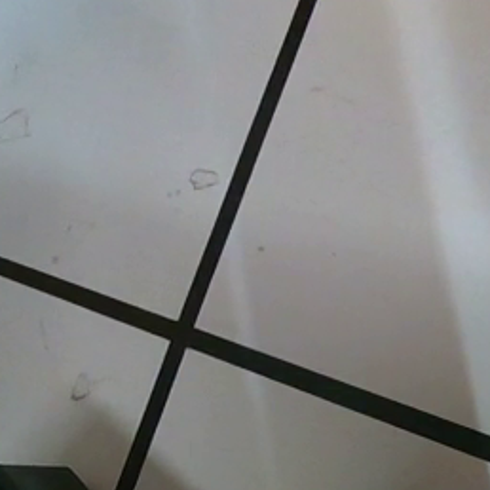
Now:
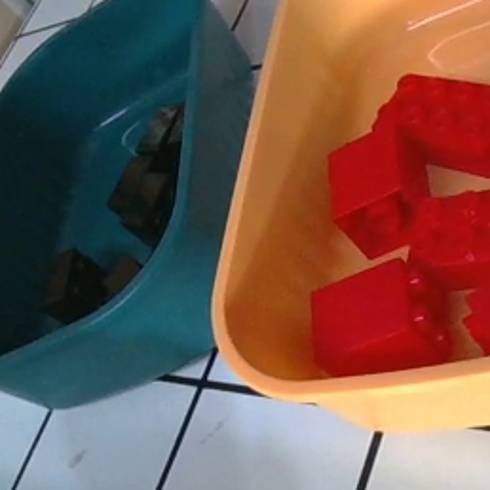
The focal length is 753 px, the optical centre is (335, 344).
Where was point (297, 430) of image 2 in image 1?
out of view
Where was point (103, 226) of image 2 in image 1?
out of view
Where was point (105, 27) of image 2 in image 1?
out of view
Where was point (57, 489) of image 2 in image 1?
out of view
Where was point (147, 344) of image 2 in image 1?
out of view
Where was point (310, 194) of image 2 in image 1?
out of view
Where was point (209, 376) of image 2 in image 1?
out of view
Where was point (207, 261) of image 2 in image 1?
out of view
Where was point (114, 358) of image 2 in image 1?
out of view
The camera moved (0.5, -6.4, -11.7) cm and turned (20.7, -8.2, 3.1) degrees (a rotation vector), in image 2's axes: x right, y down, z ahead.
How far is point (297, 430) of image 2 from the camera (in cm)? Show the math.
Same point in image 1: out of view, so can't triangulate
Depth ≈ 30.3 cm
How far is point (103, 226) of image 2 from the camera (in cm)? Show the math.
Same point in image 1: out of view, so can't triangulate
Depth ≈ 44.1 cm
